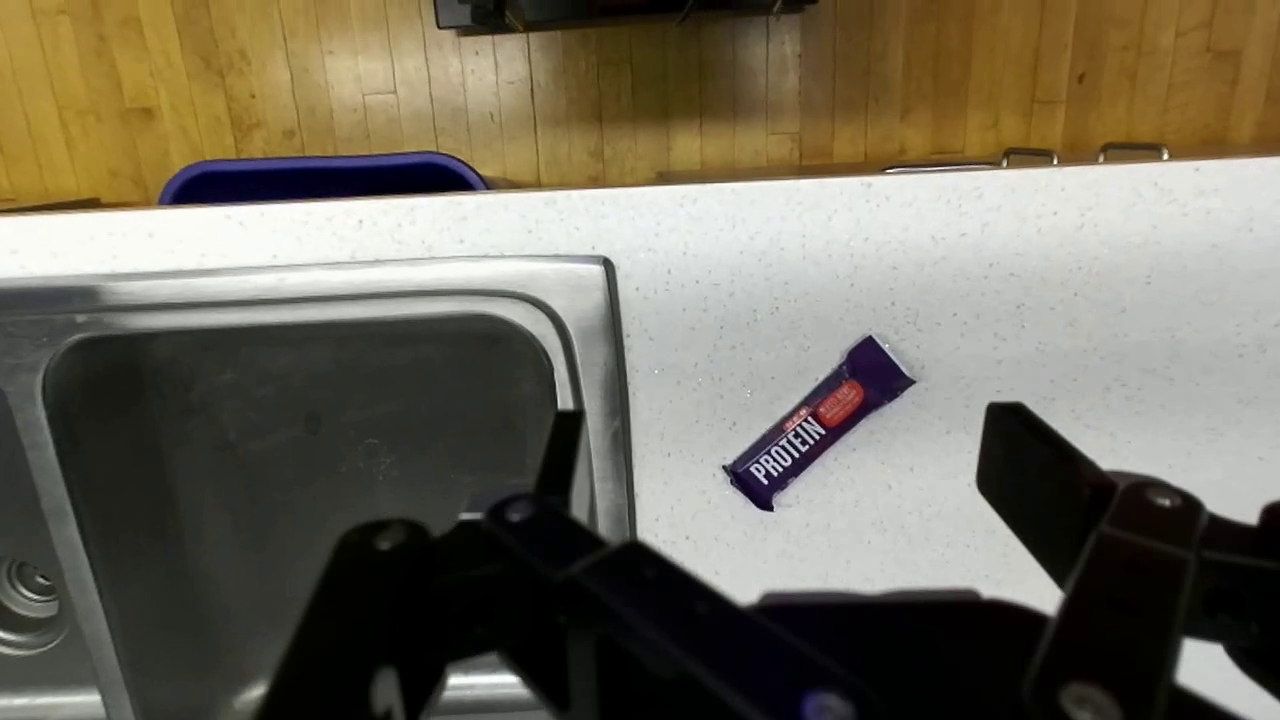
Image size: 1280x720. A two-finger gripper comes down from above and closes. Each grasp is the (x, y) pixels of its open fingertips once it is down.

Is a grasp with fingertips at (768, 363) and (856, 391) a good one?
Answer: No

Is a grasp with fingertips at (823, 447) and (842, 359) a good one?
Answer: No

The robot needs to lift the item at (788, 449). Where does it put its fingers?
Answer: [[785, 395], [839, 446]]

